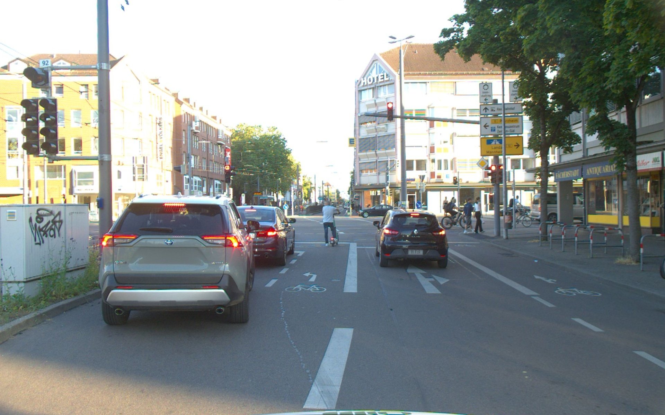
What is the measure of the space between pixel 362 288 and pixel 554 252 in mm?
9144

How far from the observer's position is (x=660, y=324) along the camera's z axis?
7565mm

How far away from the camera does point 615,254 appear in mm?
16135

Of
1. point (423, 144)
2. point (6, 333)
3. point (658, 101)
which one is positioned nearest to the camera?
point (6, 333)

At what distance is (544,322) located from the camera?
7.70 m

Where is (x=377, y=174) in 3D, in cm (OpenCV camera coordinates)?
(506, -366, 7139)

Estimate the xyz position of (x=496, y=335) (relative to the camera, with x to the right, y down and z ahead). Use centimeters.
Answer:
(198, 157, 697)

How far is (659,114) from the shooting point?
20.9 m

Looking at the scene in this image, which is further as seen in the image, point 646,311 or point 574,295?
point 574,295

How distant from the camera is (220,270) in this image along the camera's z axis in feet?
21.9

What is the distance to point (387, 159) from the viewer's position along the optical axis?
7009 cm

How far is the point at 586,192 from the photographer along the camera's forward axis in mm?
27448

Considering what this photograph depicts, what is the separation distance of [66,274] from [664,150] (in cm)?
1731

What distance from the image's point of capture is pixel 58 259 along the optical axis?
9.01m

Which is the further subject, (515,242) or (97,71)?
(515,242)

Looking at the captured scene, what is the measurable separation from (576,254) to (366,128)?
5686 centimetres

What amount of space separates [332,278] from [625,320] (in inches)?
239

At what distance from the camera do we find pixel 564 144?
955 inches

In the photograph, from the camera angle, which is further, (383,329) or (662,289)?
(662,289)

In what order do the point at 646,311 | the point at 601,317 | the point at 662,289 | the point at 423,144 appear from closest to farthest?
1. the point at 601,317
2. the point at 646,311
3. the point at 662,289
4. the point at 423,144

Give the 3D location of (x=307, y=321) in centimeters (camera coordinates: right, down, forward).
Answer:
(-42, 155, 772)

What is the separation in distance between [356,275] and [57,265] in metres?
6.25

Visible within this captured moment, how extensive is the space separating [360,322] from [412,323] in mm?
710
